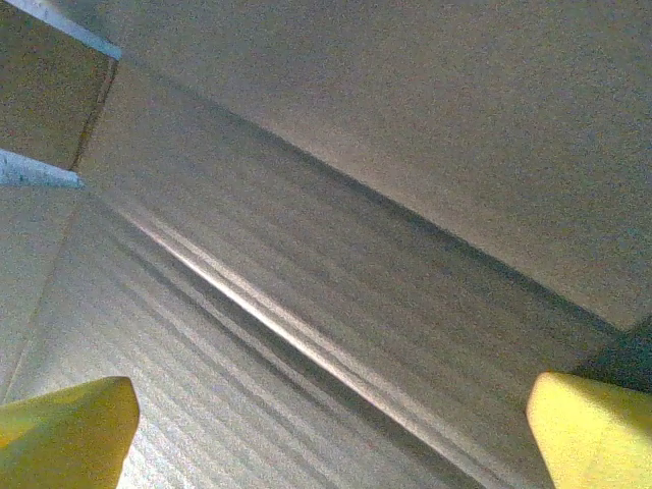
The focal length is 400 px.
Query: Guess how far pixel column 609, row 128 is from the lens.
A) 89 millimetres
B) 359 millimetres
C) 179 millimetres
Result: A
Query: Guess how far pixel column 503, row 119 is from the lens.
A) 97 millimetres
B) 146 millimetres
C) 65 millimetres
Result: A
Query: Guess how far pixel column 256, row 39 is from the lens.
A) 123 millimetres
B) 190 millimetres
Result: A
